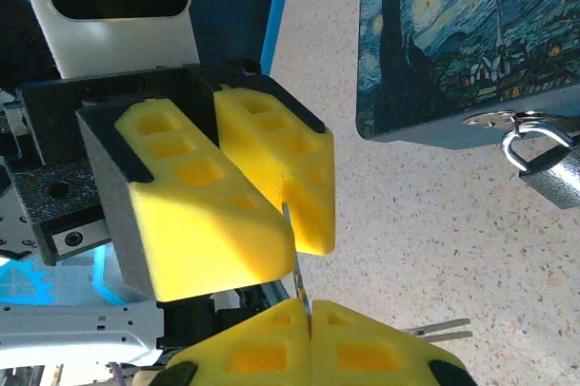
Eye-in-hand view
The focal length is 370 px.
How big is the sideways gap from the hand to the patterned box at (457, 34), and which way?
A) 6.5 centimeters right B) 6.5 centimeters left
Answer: A)
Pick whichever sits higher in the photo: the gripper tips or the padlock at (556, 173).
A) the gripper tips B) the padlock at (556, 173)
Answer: B)
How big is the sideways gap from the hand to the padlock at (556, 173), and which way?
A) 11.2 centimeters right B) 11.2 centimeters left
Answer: A)
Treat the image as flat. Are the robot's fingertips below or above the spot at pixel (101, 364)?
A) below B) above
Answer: B)
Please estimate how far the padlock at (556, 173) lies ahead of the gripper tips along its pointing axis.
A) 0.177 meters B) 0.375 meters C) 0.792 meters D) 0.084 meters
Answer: D)
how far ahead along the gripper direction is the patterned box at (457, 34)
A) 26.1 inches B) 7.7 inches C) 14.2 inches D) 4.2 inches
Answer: D)
